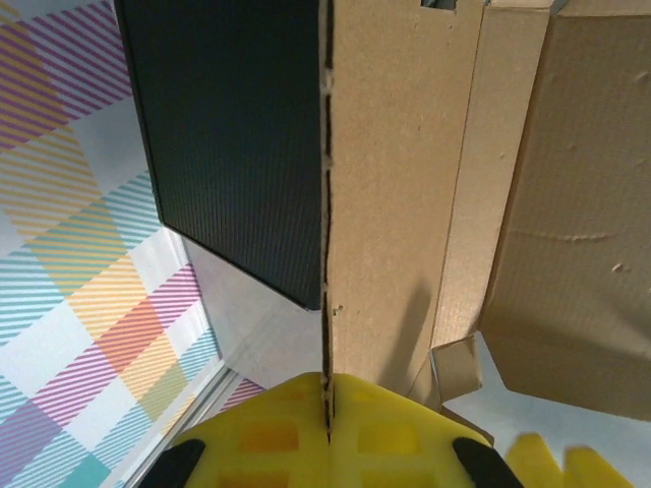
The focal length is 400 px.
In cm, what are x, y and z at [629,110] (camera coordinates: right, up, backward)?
(15.3, 6.7, -19.6)

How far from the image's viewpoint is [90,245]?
446 millimetres

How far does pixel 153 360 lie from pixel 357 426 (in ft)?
2.078

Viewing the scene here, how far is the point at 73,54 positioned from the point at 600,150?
0.416 meters

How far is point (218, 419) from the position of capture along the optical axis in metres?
0.071

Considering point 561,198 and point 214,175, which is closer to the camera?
point 561,198

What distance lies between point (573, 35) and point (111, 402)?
65.9 cm

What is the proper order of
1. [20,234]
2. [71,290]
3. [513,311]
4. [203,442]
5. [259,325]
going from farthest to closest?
[259,325] > [71,290] > [20,234] > [513,311] > [203,442]

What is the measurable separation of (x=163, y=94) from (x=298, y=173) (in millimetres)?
122

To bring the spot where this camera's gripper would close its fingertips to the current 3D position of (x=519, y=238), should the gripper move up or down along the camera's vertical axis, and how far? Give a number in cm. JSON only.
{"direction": "up", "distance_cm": 4.0}

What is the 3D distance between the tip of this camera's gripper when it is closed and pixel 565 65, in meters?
0.207

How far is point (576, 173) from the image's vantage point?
0.721 ft

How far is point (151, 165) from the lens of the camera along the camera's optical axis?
1.193 ft

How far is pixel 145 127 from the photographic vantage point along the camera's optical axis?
0.335 m

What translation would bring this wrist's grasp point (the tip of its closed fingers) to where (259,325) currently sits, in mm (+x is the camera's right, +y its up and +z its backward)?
(-95, -89, -524)

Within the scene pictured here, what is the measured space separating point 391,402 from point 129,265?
0.504 metres

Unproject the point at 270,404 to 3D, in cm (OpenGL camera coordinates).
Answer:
(-1.0, -3.0, -7.6)

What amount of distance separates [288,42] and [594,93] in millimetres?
162

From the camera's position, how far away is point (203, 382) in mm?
789

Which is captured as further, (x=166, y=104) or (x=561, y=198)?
(x=166, y=104)

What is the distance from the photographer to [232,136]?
0.950 feet

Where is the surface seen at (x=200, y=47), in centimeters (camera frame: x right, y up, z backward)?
(-7.7, 12.7, -25.3)

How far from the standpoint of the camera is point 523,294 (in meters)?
0.267

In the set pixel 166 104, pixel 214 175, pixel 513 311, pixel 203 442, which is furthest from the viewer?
pixel 214 175

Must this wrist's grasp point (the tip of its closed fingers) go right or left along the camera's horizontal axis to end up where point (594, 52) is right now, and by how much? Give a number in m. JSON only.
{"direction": "right", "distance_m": 0.132}

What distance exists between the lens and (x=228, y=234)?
372mm

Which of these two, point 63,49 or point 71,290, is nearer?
point 63,49
